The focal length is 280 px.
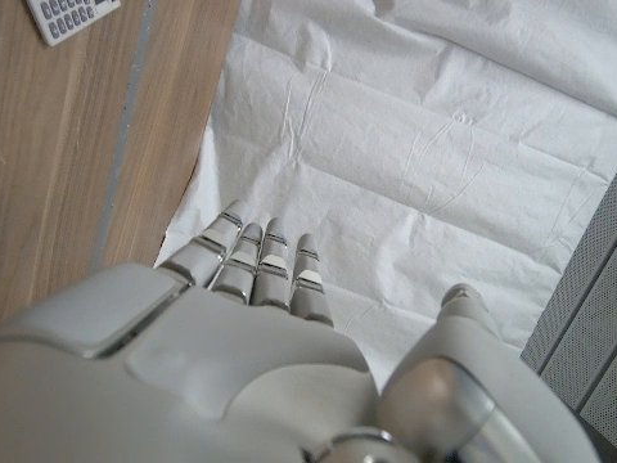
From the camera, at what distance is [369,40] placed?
1.806 ft

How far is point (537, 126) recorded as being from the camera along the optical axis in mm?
598

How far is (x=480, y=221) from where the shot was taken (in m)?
0.63

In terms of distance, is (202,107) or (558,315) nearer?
(202,107)

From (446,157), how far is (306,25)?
37.3cm

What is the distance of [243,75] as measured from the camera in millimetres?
567

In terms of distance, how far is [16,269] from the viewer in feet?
0.91

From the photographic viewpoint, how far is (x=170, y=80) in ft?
1.35

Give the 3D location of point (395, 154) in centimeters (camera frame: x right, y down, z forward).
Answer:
(18.5, -15.0, 60.1)

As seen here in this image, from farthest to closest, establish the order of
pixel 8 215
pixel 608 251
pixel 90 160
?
pixel 608 251, pixel 90 160, pixel 8 215

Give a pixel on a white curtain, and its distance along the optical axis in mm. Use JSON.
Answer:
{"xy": [451, 142], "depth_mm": 600}

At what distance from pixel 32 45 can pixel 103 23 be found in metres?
0.07

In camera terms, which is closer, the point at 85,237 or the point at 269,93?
the point at 85,237

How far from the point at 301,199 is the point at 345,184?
0.324ft

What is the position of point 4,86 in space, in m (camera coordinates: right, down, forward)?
(-0.217, -0.096, 0.213)

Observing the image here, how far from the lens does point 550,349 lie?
128.4 cm

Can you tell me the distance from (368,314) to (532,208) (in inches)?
17.00

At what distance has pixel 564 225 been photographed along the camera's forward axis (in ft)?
2.08
